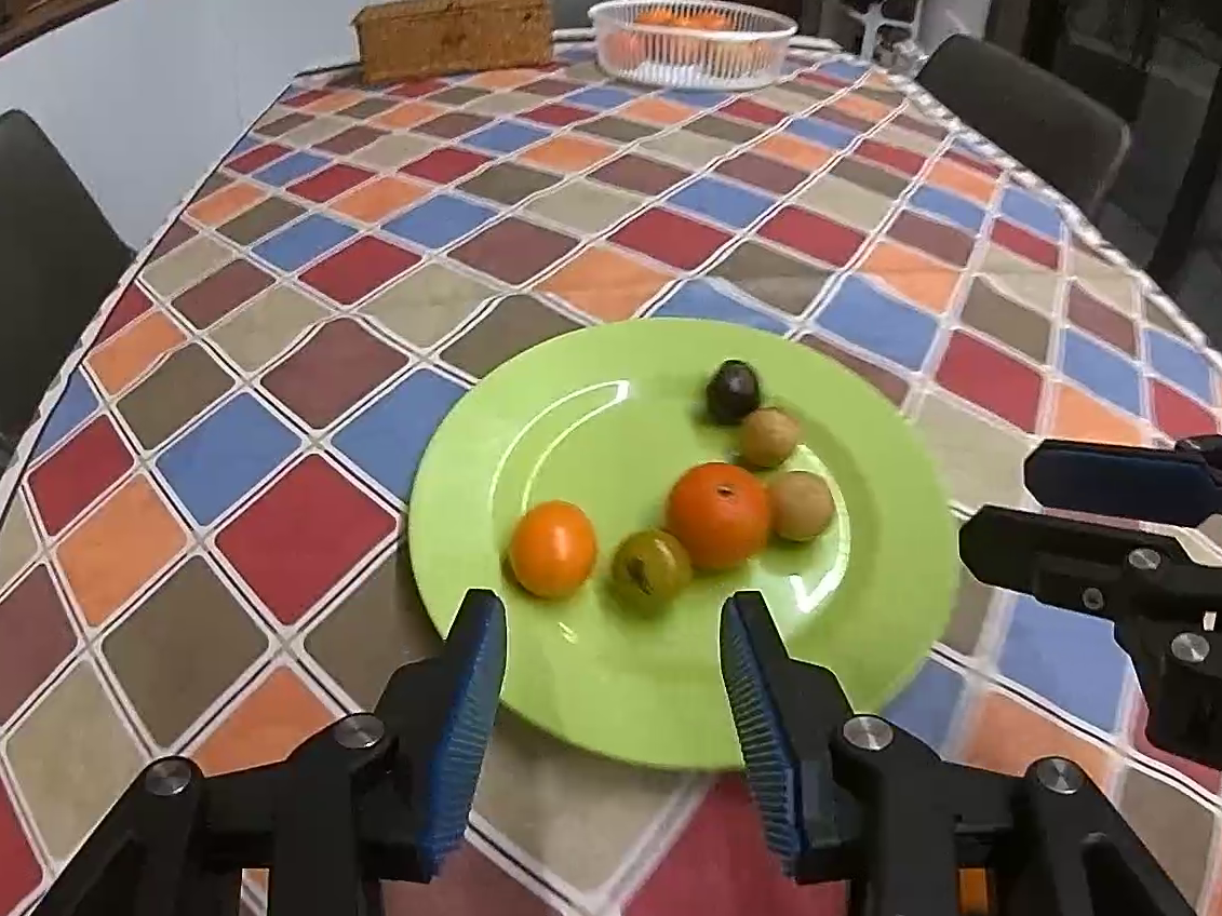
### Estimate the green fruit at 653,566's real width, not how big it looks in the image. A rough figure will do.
3 cm

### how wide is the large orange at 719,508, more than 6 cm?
nope

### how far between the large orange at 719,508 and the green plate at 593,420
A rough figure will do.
9 cm

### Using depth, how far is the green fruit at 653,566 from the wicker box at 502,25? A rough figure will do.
76 cm

